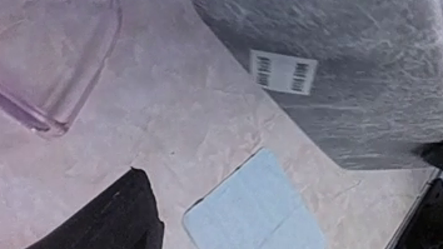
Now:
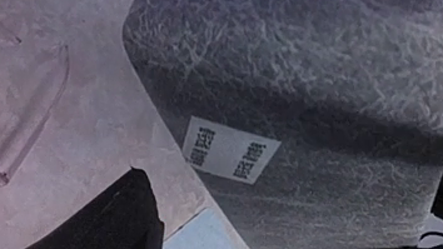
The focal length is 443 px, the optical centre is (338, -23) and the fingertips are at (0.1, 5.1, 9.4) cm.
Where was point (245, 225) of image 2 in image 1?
[313, 130]
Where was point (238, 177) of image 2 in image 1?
[295, 90]
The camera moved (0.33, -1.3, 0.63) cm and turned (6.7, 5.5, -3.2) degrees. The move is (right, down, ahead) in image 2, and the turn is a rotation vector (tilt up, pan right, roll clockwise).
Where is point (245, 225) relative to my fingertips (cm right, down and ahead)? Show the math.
Match in image 1: (313, 130)
Lens distortion: too large to triangulate
Depth by eye ≈ 12.6 cm
Right of the camera ≈ -3.0 cm
Down from the camera ≈ 8.1 cm
Offset = (right, down, depth) - fingertips = (-3.0, 8.1, 12.6) - (0.1, 5.1, 9.4) = (-3.1, 3.0, 3.2) cm
Between the fingers? no
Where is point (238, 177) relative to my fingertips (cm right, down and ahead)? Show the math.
Match in image 1: (295, 90)
Lens distortion: too large to triangulate
Depth by eye ≈ 10.4 cm
Right of the camera ≈ -2.6 cm
Down from the camera ≈ 5.1 cm
Offset = (right, down, depth) - fingertips = (-2.6, 5.1, 10.4) - (0.1, 5.1, 9.4) = (-2.7, 0.0, 1.0) cm
Between the fingers? maybe
